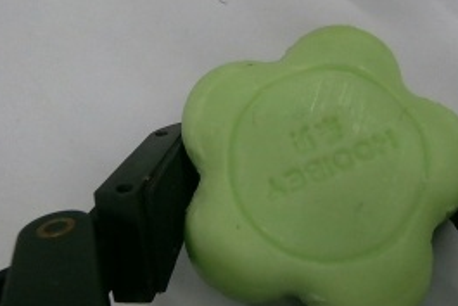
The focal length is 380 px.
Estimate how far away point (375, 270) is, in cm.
6.9
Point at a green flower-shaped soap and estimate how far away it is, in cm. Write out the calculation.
Position in the image: (336, 159)
Opposite edges: (291, 294), (359, 32)
Apparent span = sqrt((359 - 291)**2 + (294 - 32)**2) = 271 px
Physical span ~ 5.2 cm
Depth = focal length * physical span / apparent span = 380 * 5.2 / 271 = 7.3 cm
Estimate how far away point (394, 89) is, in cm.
7.1
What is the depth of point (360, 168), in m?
0.071
